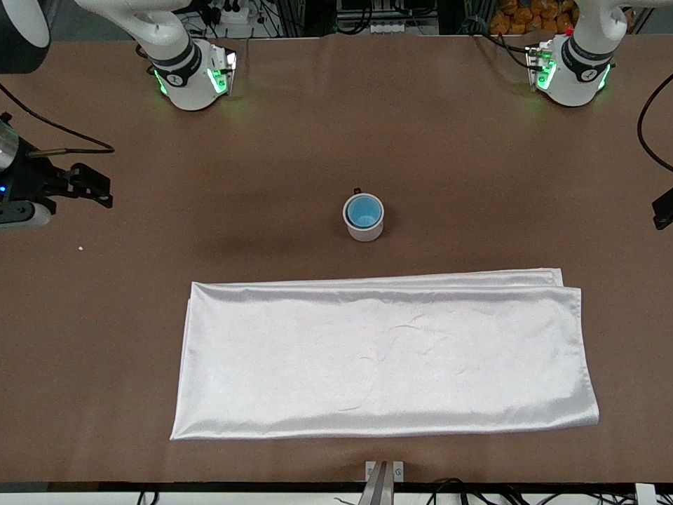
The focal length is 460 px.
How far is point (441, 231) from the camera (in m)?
1.142
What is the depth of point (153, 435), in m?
1.000
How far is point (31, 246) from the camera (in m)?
1.155
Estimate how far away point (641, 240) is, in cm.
112.5
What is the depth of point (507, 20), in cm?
209.6
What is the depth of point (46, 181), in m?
0.618
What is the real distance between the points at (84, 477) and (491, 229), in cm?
105.6
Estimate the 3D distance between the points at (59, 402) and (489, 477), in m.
0.950
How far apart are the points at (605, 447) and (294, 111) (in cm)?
110.8
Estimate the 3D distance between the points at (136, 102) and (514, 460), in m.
1.329
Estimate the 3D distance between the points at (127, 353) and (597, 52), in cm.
129.3
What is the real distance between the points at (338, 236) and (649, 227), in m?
0.766
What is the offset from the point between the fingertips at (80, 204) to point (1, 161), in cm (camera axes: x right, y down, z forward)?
3.1, -3.0, -18.9
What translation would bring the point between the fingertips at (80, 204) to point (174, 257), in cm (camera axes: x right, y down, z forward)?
-3.6, 8.6, 41.4
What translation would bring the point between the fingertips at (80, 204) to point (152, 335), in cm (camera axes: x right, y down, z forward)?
-5.9, 26.8, 35.0
